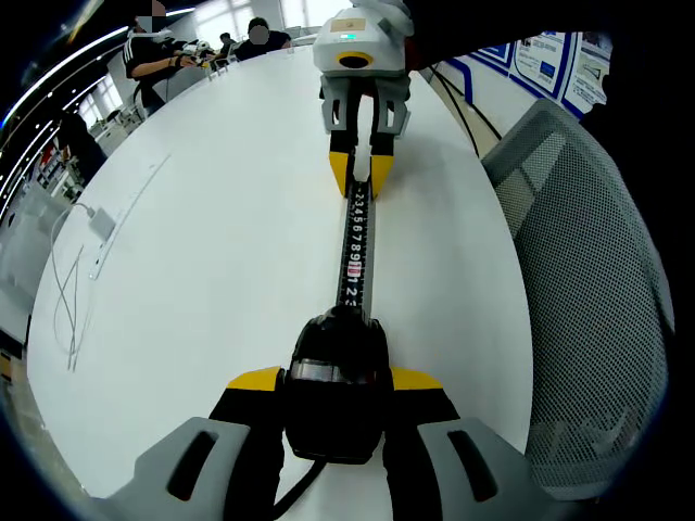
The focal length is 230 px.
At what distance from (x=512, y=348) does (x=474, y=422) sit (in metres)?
0.15

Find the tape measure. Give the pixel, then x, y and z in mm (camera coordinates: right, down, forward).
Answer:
[335,405], at (-3, 56, 80)

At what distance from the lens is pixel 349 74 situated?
6.36 inches

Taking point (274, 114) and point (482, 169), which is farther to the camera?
point (274, 114)

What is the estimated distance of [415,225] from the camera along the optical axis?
222 millimetres

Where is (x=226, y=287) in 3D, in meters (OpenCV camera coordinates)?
(-0.110, 0.021, 0.198)

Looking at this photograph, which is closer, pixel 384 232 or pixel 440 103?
pixel 384 232

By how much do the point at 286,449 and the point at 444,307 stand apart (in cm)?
17.3

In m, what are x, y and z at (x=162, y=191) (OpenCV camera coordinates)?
(-0.304, -0.123, 0.285)

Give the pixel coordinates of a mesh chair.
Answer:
(586, 282)

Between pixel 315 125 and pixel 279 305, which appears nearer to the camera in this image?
pixel 279 305

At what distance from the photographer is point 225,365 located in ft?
0.54

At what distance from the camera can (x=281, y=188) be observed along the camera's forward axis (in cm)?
25.5

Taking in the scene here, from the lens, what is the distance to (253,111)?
394 millimetres

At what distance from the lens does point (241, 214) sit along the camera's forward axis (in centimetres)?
24.0

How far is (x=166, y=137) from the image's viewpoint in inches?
16.22

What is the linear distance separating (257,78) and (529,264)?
90.5cm

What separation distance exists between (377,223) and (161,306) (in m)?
0.25

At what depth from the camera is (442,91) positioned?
2.17m
